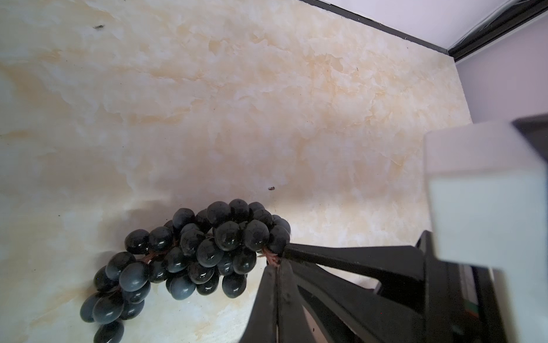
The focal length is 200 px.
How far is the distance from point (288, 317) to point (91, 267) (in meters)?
0.190

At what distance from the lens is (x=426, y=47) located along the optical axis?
495 millimetres

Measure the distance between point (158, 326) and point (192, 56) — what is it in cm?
26.1

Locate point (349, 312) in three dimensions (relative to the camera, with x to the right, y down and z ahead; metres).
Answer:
(0.035, 0.061, 0.094)

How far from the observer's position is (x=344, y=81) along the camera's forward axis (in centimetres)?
32.9

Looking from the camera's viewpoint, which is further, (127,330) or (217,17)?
(217,17)

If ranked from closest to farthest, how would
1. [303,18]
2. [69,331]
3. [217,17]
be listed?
1. [69,331]
2. [217,17]
3. [303,18]

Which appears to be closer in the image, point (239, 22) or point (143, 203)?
point (143, 203)

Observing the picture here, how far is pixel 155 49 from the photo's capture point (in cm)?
21.6

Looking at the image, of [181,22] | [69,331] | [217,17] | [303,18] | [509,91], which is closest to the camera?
[69,331]

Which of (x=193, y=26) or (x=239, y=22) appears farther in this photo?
(x=239, y=22)

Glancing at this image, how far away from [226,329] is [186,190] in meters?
0.134

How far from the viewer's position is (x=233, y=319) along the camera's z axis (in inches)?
7.98

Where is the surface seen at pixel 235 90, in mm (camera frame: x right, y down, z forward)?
(-48, -96, 246)

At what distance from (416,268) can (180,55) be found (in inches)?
11.01

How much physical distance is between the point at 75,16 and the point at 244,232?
0.855ft

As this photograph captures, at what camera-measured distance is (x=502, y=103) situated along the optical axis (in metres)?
0.481

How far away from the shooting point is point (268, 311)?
7.0 cm

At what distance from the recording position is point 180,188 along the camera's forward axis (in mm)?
204

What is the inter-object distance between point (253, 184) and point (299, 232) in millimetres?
80

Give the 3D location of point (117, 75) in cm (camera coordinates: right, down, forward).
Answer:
(-15.9, -9.2, 19.8)

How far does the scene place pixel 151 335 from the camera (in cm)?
17.6

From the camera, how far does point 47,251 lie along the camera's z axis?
15.9cm
